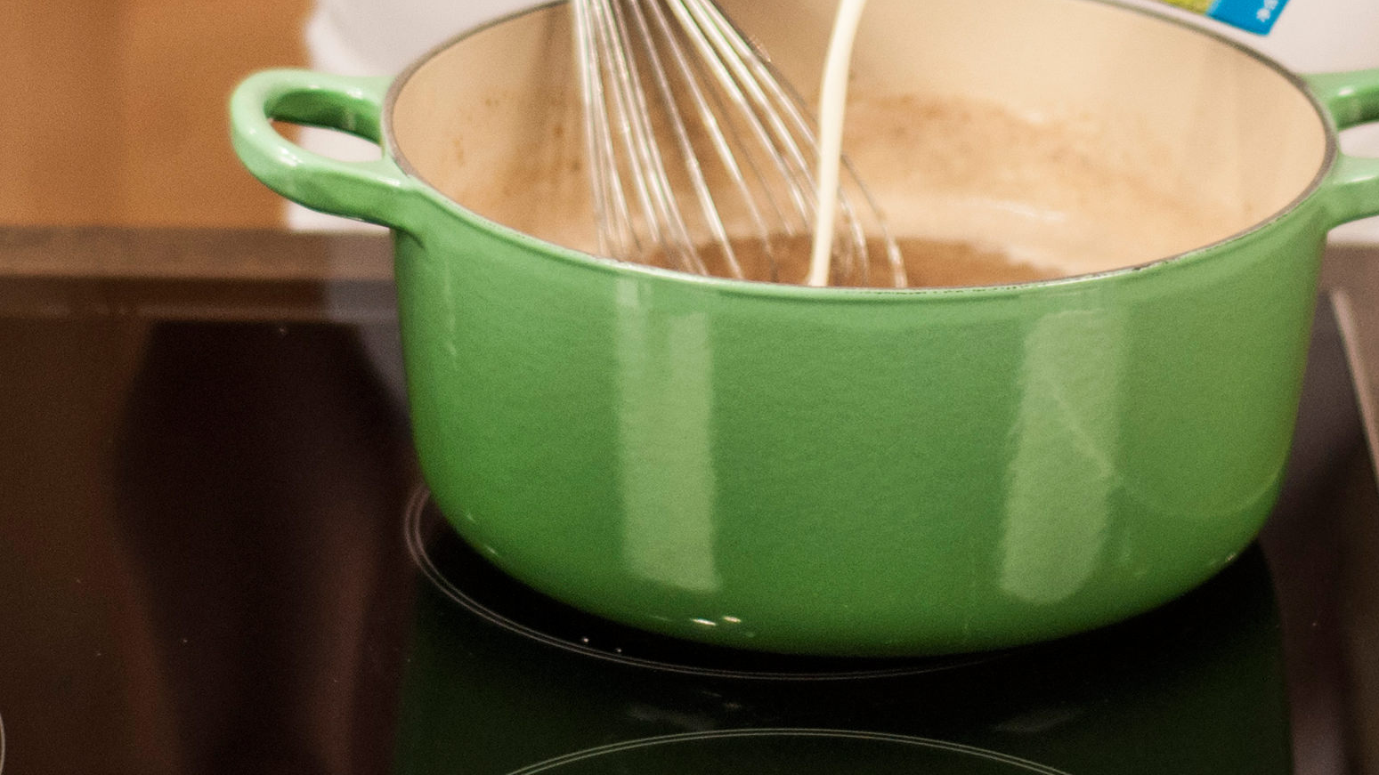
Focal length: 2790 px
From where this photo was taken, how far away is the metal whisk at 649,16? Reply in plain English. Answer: The metal whisk at 649,16 sits 0.809m from the camera.
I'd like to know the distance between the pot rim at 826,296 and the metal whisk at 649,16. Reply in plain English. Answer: Measured point to point, the pot rim at 826,296 and the metal whisk at 649,16 are 0.248m apart.
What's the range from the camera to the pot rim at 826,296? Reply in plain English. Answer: In this image, the depth of the pot rim at 826,296 is roughly 0.575m.
